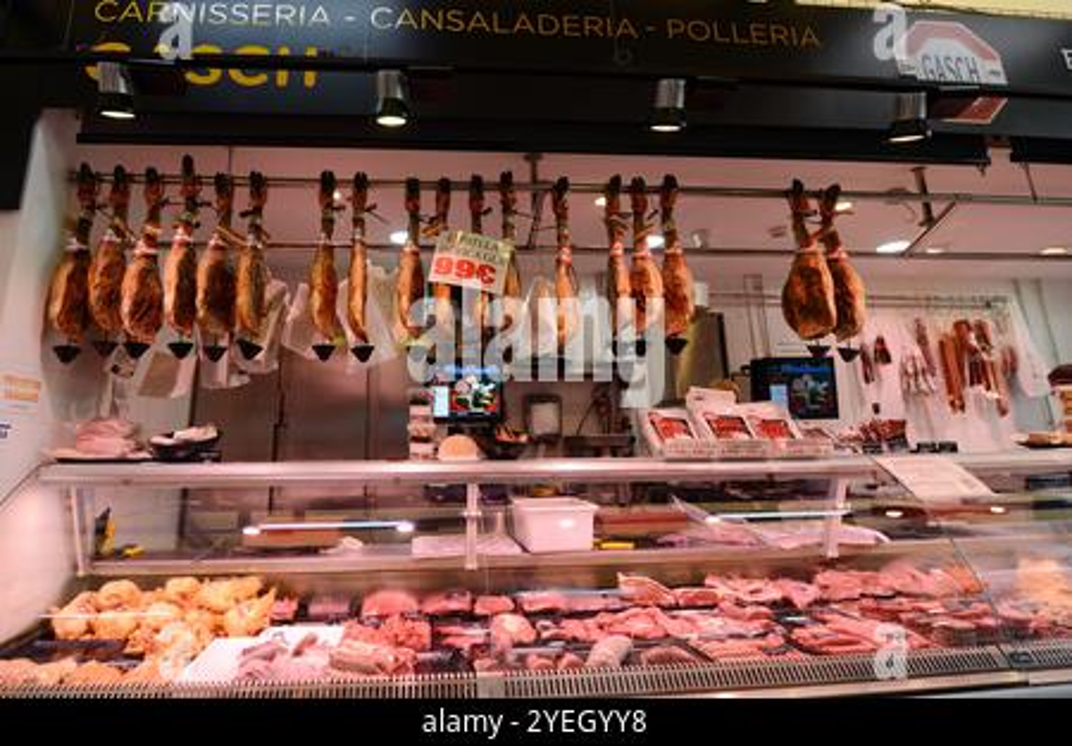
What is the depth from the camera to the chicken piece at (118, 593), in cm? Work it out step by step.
Edges: (95, 596), (141, 592)
Physical size across the line of sight: about 21.5 cm
Size in pixels = sqrt((141 - 95)^2 + (596 - 592)^2) = 46 px
Focal length: about 570 px
Distance = focal length * physical size / size in pixels = 570 * 21.5 / 46 = 266.4 cm
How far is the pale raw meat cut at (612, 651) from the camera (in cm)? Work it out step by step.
Edges: (588, 651), (631, 651)
Physical size across the line of sight: about 16.5 cm
Size in pixels = 631 - 588 = 43 px
Distance = focal length * physical size / size in pixels = 570 * 16.5 / 43 = 218.7 cm
